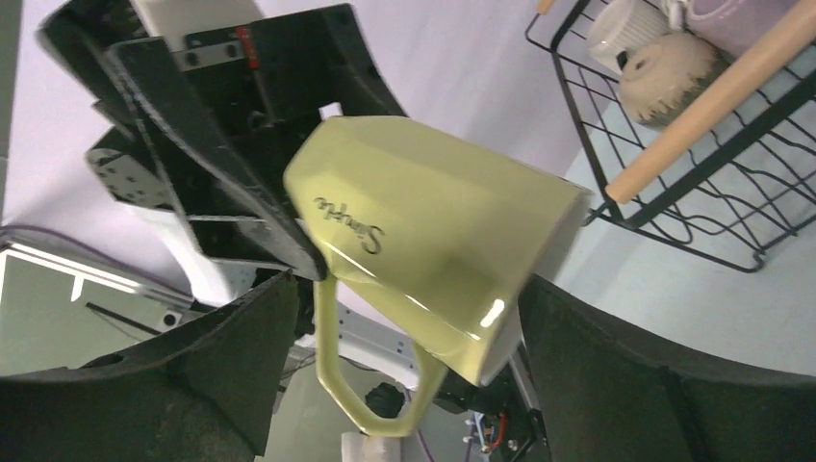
Is the wooden handle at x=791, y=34 at a larger or smaller distance from the camera than the mauve cup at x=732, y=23? Say farther or closer.
Answer:
closer
The wooden handle left of the jaws? True or false?
Answer:
False.
Which side should the gripper move toward to decrease its distance from the mauve cup?
Answer:
right
